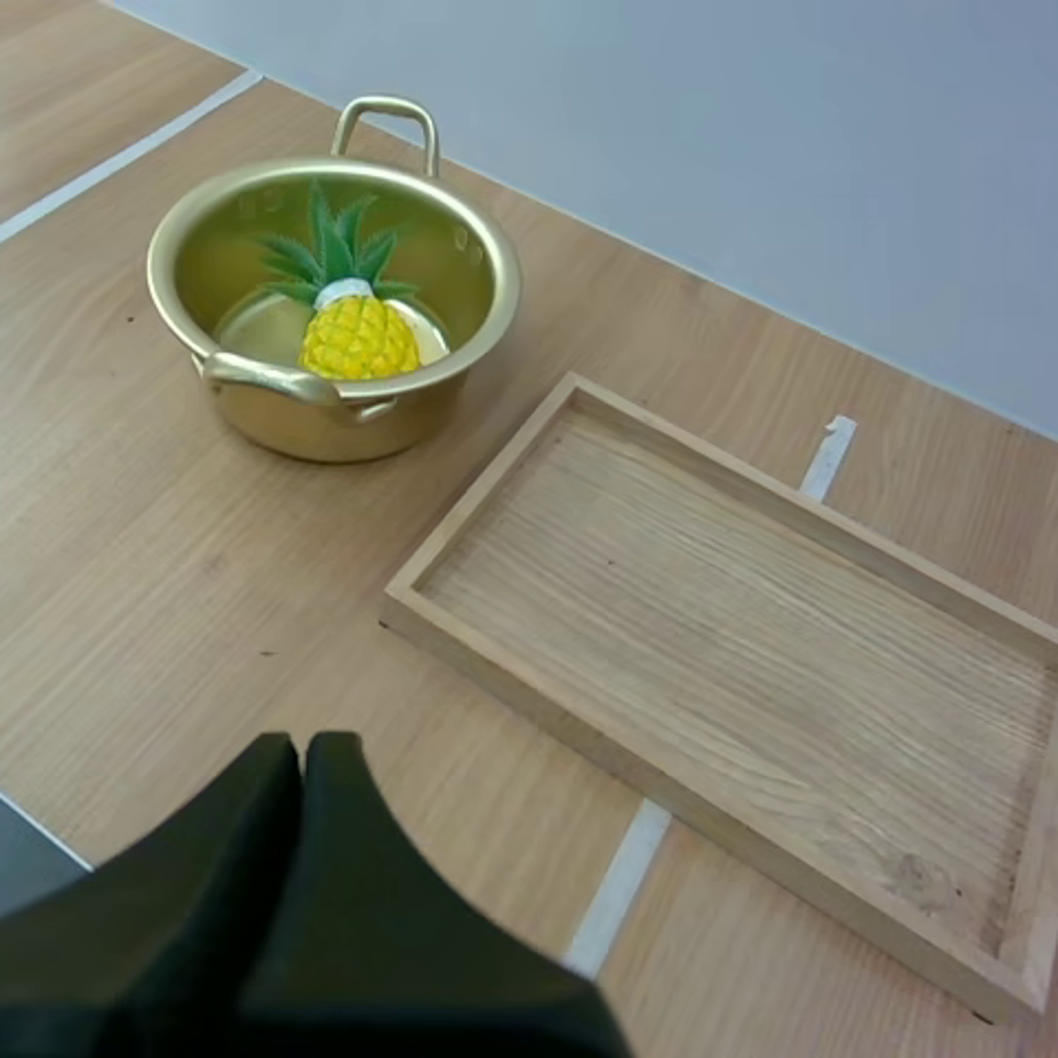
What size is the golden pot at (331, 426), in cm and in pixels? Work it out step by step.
Physical size ≈ 15.6 cm
Edge pixels: (264, 164), (431, 434)
Apparent size = sqrt((431 - 264)^2 + (434 - 164)^2) = 317 px
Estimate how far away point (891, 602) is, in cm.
37.6
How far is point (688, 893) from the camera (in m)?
0.306
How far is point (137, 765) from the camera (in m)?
0.316
